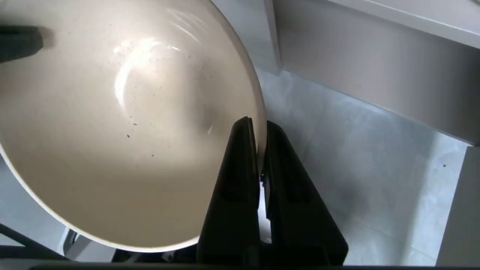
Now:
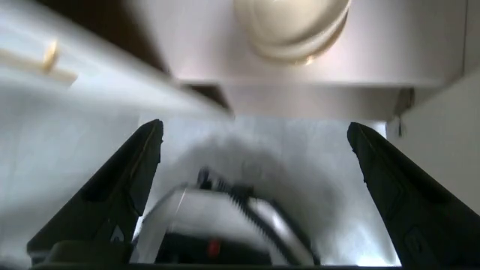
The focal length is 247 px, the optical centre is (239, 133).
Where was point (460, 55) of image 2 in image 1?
out of view
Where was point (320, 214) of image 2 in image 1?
[334, 217]
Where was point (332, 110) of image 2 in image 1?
[412, 106]
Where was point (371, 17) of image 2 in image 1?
out of view
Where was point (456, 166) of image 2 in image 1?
out of view
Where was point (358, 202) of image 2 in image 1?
[382, 217]
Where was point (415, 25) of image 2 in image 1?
out of view
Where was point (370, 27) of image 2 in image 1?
out of view
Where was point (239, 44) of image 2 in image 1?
out of view
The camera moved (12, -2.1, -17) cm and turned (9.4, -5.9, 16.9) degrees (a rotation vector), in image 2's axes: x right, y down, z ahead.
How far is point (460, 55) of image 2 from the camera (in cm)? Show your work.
Same point in image 1: out of view, so can't triangulate
Depth by eye ~ 28.9 cm
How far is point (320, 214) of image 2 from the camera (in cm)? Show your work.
Same point in image 1: (334, 217)
Lens distortion: small
Without the rotation = (334, 217) rotated by (-9.4, 5.9, -16.9) degrees = (401, 231)
Disparity in x = 401 - 320 = 81 px
Pixels from centre = 401 - 239 = 162 px
Depth = (focal length * move right - pixels from centre * move ahead) / disparity = (247 * 12 - 162 * (-17)) / 81 = (2964 - (-2754)) / 81 = 5718 / 81 = 70.6 cm
